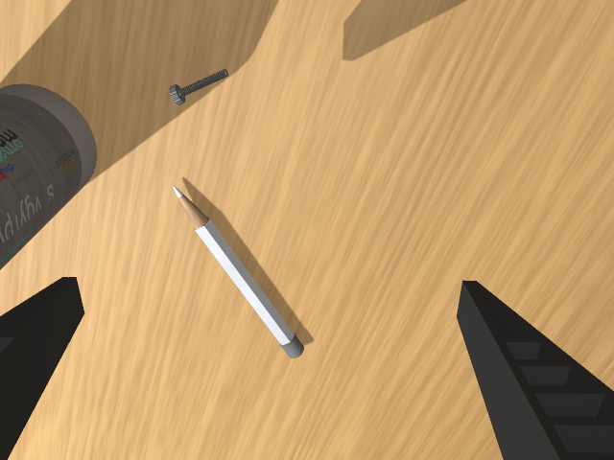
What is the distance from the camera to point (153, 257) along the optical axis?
0.233 metres

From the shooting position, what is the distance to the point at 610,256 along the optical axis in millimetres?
224

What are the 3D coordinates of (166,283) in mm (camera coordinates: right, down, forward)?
(-62, 24, 239)

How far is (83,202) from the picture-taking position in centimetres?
22.1

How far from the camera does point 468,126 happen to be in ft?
0.658

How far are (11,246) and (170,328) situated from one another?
10.6 cm

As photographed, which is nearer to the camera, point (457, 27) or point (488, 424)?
point (457, 27)

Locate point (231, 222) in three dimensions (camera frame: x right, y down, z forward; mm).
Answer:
(-31, -3, 223)

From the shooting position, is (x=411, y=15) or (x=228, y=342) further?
(x=228, y=342)

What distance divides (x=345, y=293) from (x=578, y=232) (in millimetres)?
99

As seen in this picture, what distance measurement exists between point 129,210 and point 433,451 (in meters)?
0.198

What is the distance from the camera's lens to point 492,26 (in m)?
0.184

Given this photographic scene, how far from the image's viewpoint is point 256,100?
19.9 cm

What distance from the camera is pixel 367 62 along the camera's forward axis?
19.1 cm

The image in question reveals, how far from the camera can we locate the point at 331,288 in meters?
0.237

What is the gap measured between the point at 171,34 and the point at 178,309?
12.0cm

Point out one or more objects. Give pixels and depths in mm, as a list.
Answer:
- bolt (197, 85): 192 mm
- pencil (241, 277): 226 mm

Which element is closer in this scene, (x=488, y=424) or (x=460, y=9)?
(x=460, y=9)
